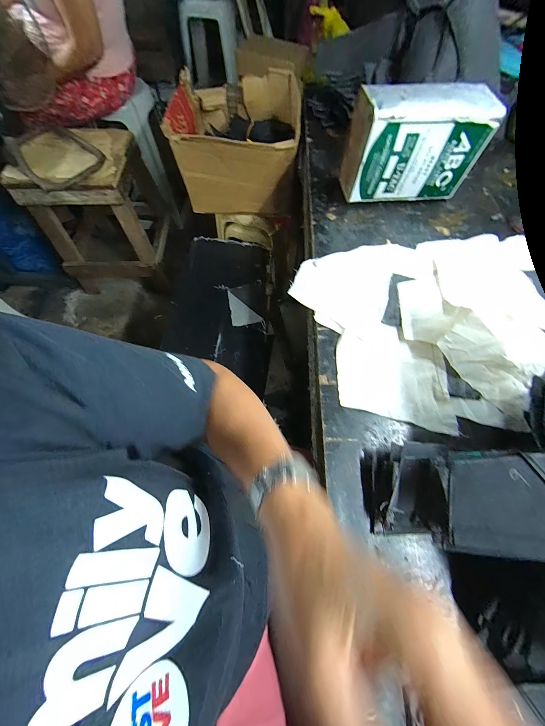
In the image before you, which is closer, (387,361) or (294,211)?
(387,361)

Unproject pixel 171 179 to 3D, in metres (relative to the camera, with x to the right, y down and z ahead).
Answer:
(-0.522, -0.947, 1.354)

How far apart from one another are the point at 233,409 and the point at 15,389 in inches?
6.35

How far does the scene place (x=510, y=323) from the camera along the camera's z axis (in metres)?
0.407

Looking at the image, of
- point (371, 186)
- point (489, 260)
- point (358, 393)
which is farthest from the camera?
point (371, 186)

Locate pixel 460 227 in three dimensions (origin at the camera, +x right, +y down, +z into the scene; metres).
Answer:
(0.392, -0.284, 0.547)

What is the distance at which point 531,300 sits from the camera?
42.7 centimetres

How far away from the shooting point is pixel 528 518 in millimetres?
234

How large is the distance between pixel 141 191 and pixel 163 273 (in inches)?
16.52

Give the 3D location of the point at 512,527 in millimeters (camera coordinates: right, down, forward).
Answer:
(217, 149, 237)

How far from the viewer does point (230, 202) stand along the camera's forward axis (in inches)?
34.18

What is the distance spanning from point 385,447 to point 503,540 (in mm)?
145

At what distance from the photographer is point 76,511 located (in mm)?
148

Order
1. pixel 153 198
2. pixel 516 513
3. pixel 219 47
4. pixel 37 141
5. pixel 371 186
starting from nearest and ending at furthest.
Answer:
1. pixel 516 513
2. pixel 371 186
3. pixel 37 141
4. pixel 153 198
5. pixel 219 47

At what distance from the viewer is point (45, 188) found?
93.8 cm

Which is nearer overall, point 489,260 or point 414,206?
point 489,260

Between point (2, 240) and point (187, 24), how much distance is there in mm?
1653

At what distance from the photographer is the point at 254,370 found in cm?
67.4

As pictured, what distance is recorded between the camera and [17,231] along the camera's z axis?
125.3 centimetres

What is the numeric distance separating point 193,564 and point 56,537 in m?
0.104

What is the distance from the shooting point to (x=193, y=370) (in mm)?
281

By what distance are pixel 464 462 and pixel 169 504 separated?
0.927 feet

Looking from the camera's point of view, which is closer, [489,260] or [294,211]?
[489,260]
